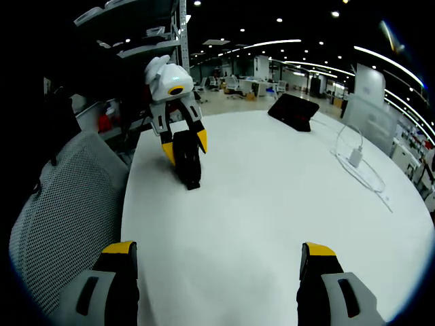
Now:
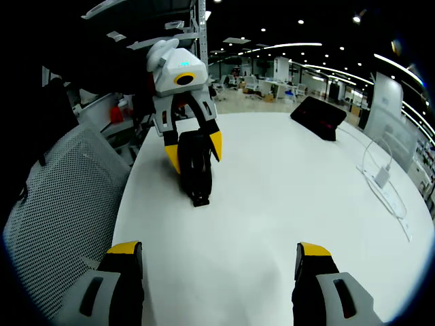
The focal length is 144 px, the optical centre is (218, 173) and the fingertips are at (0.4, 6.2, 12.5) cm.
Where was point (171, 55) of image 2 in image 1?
[164, 71]
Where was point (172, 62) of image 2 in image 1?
[166, 77]
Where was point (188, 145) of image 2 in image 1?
[180, 141]
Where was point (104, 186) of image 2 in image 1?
[106, 185]
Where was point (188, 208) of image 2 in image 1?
[183, 192]
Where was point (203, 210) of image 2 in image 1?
[195, 193]
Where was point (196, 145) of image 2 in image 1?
[187, 141]
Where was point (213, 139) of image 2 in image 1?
[200, 136]
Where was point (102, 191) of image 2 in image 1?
[104, 190]
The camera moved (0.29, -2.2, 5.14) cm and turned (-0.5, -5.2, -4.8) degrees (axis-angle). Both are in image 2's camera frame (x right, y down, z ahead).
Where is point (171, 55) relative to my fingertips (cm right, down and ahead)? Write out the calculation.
Match in image 1: (164, 71)
Lens distortion: large, but it mostly cancels out here
With the camera's turn undone = (164, 71) rotated by (0.5, 5.2, 4.8) degrees = (187, 68)
Shift in x = 187 − 171 = 16 px
Pixels from centre = 187 − 218 = -31 px
Depth = (focal length × move right − pixels from centre × move ahead) ÷ shift = (144 × 0.29 − (-31) × 5.14) ÷ 16 = (41.76 − (-159.34)) ÷ 16 = 201.1 ÷ 16 = 12.6 cm
Right of the camera ≈ -5.8 cm
Down from the camera ≈ -14.5 cm
Offset = (right, down, depth) − fingertips = (-5.8, -14.5, 12.6) − (0.4, 6.2, 12.5) = (-6.2, -20.7, 0.1) cm
Would the fingertips close on that exact spot? no
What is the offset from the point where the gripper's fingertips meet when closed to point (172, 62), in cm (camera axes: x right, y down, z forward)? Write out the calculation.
Match in image 1: (166, 77)
Lens distortion: large, but it mostly cancels out here
With the camera's turn undone = (166, 77) rotated by (0.5, 5.2, 4.8) degrees = (188, 74)
Shift in x = 188 − 172 = 16 px
Pixels from centre = 188 − 218 = -30 px
Depth = (focal length × move right − pixels from centre × move ahead) ÷ shift = (144 × 0.29 − (-30) × 5.14) ÷ 16 = (41.76 − (-154.2)) ÷ 16 = 195.96 ÷ 16 = 12.2 cm
Right of the camera ≈ -5.3 cm
Down from the camera ≈ -12.5 cm
Offset = (right, down, depth) − fingertips = (-5.3, -12.5, 12.2) − (0.4, 6.2, 12.5) = (-5.7, -18.7, -0.3) cm
Would the fingertips close on that exact spot? no
